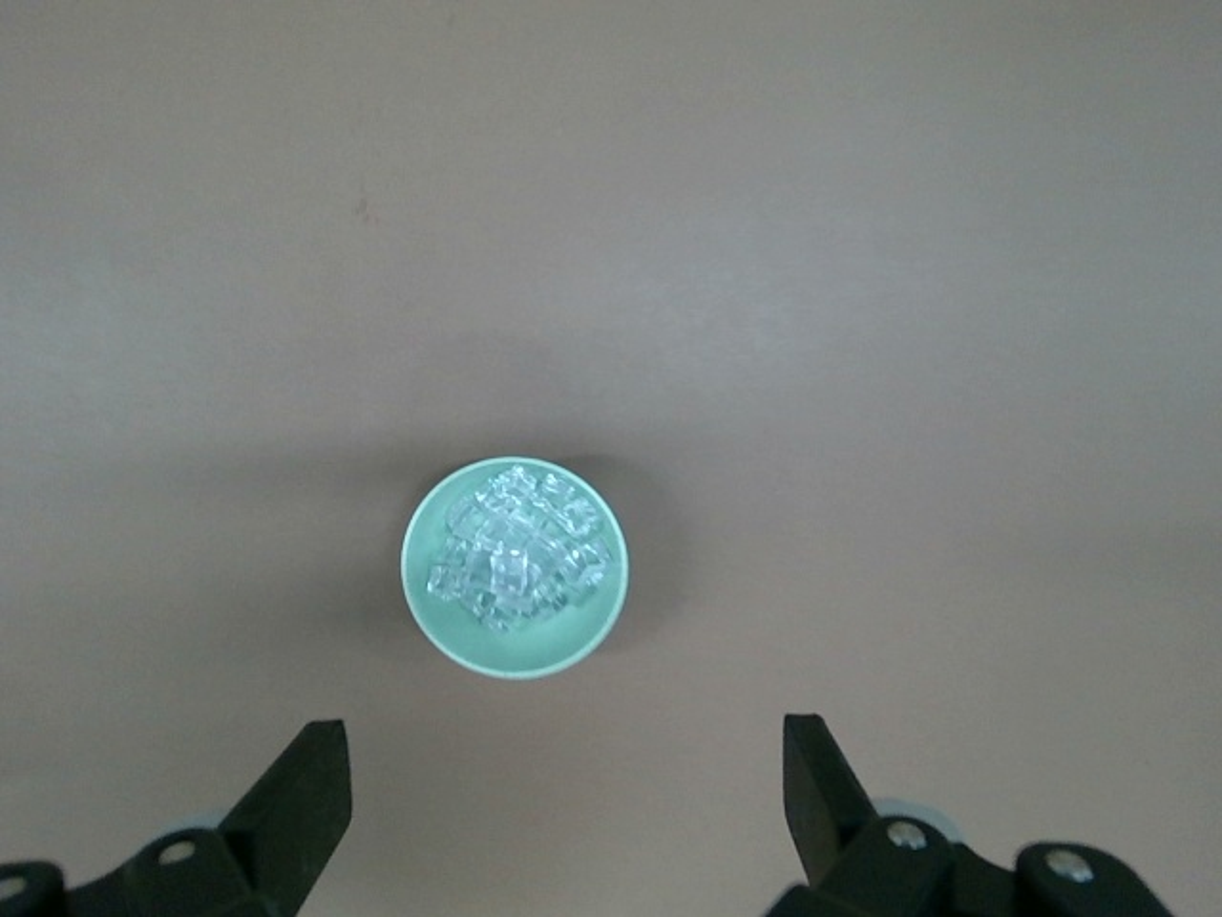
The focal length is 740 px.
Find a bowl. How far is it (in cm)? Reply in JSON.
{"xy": [537, 650], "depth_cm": 46.1}
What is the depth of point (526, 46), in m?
0.455
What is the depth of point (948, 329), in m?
0.476
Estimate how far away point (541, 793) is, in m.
0.512
